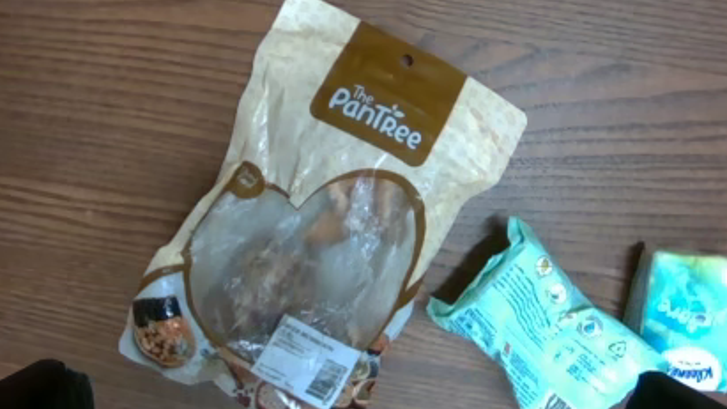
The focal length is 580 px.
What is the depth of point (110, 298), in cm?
34.6
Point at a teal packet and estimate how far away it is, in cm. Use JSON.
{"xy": [572, 358], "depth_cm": 31.0}
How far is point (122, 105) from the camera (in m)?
0.343
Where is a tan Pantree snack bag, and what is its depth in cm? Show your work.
Pixel: (375, 137)
Edges: (235, 398), (412, 47)
Apparent size = √((412 - 235)² + (398 - 47)²) = 393 px
Physical size ≈ 21.7 cm
Depth = focal length × physical size / apparent size = 580 × 21.7 / 393 = 32.0 cm
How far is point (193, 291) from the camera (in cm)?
31.2
